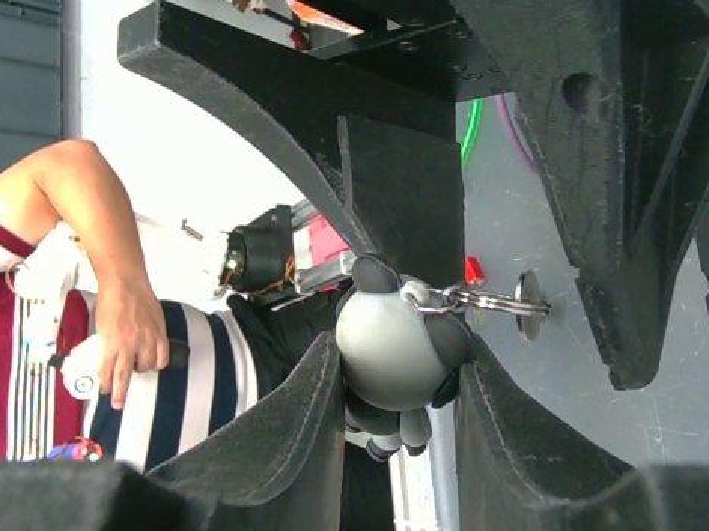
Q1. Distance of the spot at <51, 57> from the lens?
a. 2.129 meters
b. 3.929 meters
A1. a. 2.129 meters

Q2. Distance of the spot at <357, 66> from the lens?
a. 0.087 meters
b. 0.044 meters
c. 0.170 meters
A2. c. 0.170 meters

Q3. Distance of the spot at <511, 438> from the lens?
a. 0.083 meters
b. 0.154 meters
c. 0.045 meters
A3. a. 0.083 meters

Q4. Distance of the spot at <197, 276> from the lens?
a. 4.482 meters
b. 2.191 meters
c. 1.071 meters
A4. c. 1.071 meters

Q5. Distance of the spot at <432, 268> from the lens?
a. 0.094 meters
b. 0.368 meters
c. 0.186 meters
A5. c. 0.186 meters

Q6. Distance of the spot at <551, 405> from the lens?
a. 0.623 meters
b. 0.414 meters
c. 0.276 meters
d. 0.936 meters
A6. a. 0.623 meters

